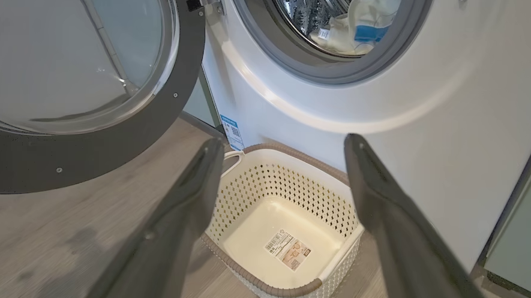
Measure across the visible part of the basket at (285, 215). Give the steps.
Real size ≈ 23.9 cm
Edges: (249, 287), (314, 159)
Size in the image = √((314 − 249)² + (287 − 159)²) = 144 px
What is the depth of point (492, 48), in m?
0.262
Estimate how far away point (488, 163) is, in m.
0.324
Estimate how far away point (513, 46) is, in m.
0.250
